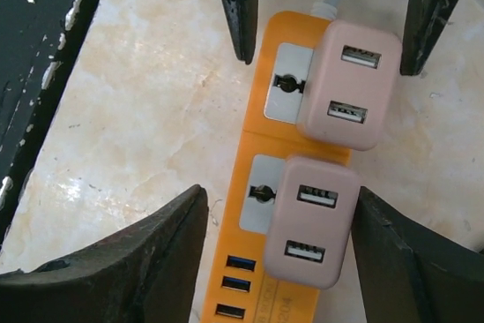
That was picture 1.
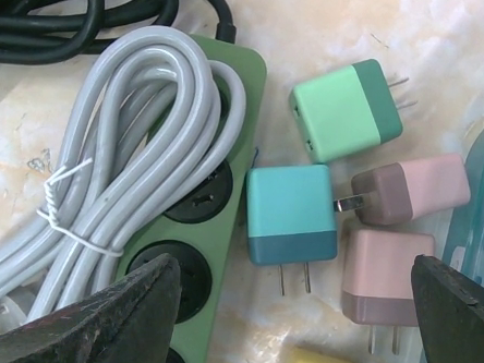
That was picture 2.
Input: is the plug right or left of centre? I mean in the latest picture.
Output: Right.
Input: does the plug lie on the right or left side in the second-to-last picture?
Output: Right.
